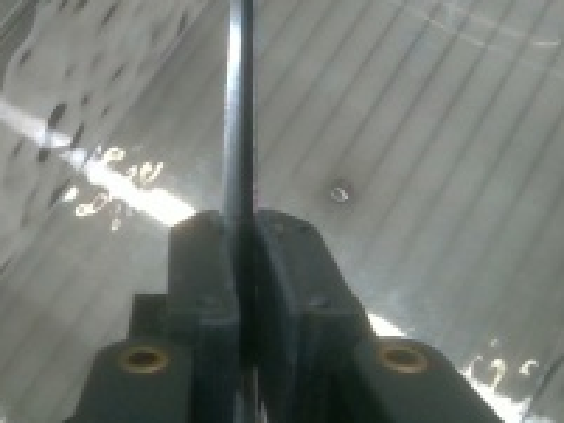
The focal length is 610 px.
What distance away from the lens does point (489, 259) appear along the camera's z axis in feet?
0.635

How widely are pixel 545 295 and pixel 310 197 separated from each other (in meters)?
0.074

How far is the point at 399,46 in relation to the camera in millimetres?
215

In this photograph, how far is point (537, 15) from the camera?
222 mm

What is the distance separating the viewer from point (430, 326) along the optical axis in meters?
0.186

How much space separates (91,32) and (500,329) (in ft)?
0.467

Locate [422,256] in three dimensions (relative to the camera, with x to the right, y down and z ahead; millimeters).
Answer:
(41, 14, 192)

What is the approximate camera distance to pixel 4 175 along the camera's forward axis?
0.498 feet

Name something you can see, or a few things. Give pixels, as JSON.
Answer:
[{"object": "metal spoon", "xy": [237, 93]}]

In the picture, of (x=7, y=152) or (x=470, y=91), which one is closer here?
(x=7, y=152)

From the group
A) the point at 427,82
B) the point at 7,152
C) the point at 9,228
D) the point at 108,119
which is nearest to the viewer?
the point at 7,152

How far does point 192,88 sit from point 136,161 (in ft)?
0.105

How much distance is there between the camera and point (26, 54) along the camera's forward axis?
136mm

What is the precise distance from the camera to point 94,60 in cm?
16.4

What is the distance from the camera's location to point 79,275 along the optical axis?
0.183 metres

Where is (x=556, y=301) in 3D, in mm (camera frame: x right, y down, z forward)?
(78, 26, 191)

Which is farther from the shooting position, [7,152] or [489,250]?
[489,250]

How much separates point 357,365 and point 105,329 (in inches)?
5.02
